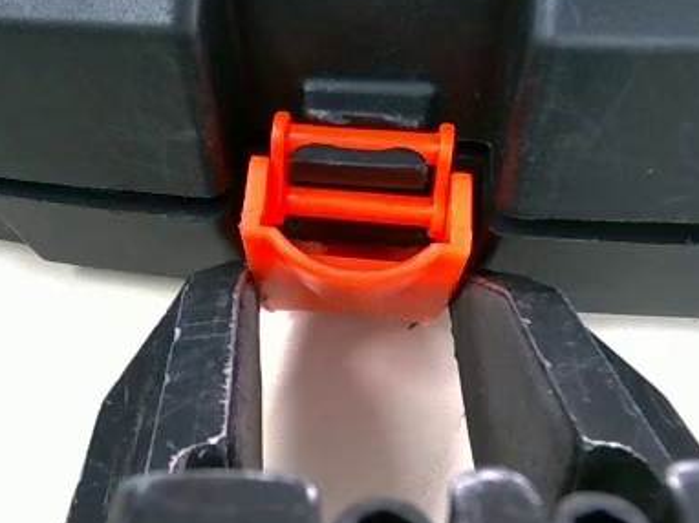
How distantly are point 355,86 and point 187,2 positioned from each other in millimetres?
22

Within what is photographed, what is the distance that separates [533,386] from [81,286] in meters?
0.085

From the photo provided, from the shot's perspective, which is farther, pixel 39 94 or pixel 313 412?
pixel 313 412

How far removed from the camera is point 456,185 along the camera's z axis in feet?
0.284

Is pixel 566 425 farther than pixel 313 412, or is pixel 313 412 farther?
pixel 313 412

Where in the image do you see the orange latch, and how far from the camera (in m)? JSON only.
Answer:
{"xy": [354, 205], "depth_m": 0.088}

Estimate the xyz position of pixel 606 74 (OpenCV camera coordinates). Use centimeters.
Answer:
(2.4, -1.8, 7.0)

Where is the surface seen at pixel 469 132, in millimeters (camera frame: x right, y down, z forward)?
(15, -16, 90)

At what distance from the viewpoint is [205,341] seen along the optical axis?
74 mm

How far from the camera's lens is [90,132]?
0.270 feet

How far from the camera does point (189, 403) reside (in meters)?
0.065

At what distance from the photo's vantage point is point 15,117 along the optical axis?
0.268ft

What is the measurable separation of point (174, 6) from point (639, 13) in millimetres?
44

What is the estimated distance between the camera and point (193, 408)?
64 mm

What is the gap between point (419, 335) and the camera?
0.402 ft

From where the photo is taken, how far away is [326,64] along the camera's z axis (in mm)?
84

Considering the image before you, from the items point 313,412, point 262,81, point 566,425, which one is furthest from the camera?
point 313,412
